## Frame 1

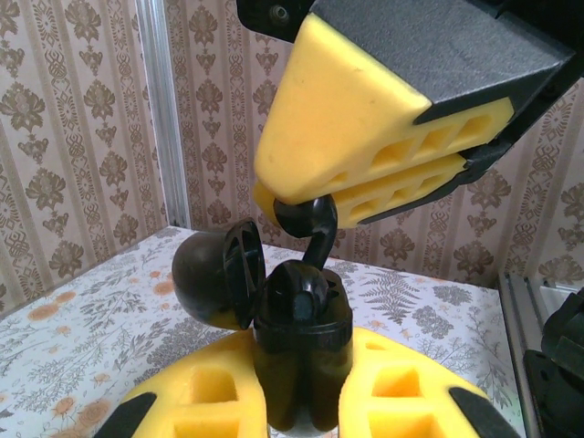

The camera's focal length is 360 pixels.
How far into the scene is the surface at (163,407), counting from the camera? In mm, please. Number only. 66
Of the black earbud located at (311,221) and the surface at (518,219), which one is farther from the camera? surface at (518,219)
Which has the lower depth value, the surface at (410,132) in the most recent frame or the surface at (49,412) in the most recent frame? surface at (410,132) in the most recent frame
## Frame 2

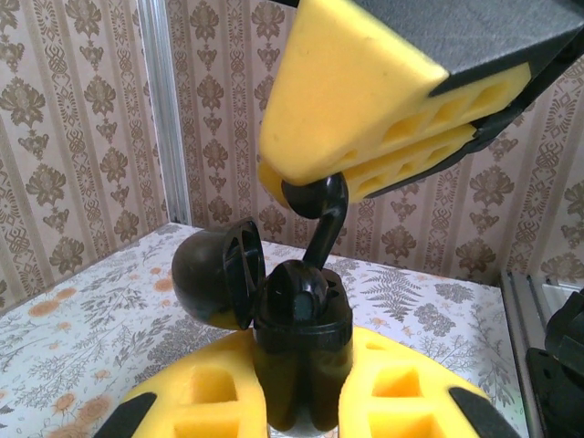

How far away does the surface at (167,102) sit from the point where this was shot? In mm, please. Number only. 787
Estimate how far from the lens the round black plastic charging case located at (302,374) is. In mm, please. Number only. 78
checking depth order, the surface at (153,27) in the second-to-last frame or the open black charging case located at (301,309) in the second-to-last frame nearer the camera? open black charging case located at (301,309) in the second-to-last frame
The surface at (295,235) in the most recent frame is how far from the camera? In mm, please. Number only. 805
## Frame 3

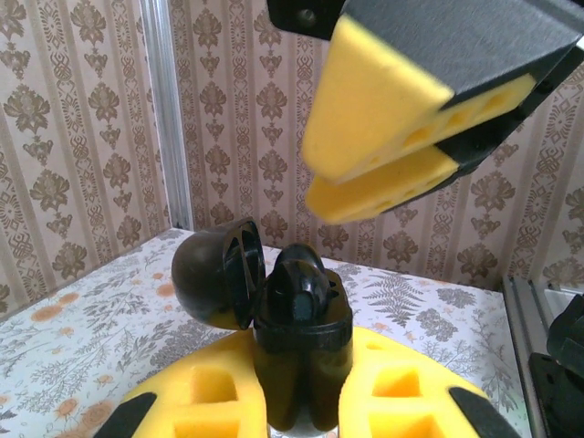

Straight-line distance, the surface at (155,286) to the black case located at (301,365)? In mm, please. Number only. 612
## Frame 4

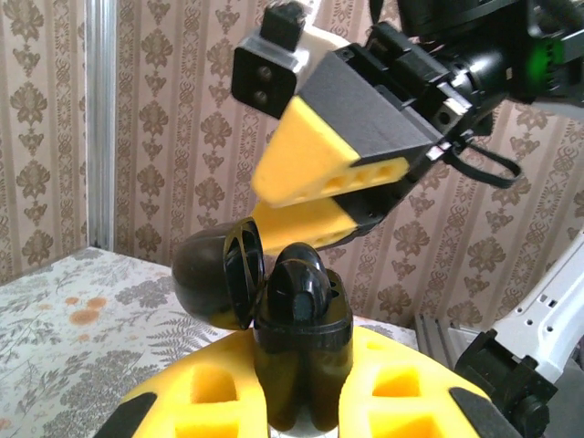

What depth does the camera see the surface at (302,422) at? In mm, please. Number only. 72
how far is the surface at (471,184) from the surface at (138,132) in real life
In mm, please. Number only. 678
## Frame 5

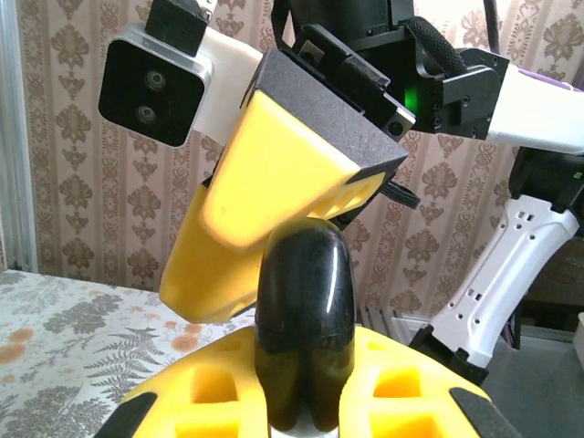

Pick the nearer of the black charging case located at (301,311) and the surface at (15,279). black charging case located at (301,311)
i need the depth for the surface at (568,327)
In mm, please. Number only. 776
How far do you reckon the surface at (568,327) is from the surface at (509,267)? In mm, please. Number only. 567
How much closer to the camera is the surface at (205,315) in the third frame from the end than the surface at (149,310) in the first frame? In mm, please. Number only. 479
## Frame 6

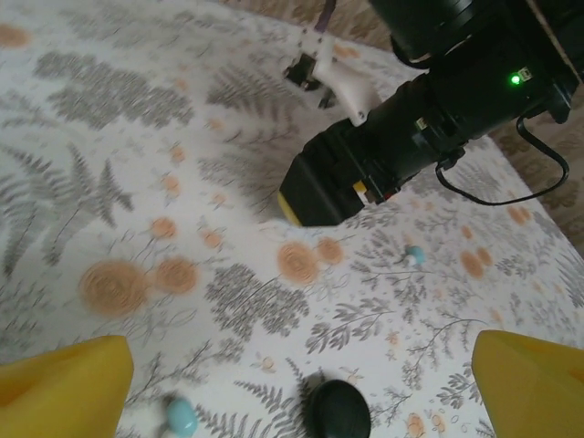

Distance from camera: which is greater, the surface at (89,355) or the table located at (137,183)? table located at (137,183)
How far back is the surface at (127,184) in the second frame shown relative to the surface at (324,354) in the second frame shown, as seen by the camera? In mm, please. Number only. 686
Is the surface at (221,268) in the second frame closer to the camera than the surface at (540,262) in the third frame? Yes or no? yes
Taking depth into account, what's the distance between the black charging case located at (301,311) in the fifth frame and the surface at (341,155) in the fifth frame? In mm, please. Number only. 45
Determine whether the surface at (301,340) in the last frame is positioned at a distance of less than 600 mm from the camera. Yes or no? yes
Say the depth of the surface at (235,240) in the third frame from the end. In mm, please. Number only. 81
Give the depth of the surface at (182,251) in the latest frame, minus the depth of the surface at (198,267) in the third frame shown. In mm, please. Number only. 198
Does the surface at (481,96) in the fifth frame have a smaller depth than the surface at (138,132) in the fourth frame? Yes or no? yes
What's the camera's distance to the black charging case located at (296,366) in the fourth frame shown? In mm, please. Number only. 65
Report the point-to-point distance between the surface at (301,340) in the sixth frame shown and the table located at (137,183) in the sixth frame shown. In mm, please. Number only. 178
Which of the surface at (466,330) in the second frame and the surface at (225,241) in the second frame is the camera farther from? surface at (466,330) in the second frame
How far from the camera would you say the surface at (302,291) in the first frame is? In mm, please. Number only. 79
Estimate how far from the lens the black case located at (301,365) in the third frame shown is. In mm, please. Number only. 65
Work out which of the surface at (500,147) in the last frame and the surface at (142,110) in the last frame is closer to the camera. surface at (142,110) in the last frame
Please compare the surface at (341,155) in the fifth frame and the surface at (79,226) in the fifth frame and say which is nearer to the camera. surface at (341,155) in the fifth frame
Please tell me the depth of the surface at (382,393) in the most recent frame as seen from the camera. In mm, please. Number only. 286
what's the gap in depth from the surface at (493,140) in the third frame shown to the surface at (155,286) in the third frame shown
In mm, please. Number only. 472
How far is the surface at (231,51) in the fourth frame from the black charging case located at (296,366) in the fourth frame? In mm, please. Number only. 711
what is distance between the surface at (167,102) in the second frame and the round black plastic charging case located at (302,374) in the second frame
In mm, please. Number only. 820
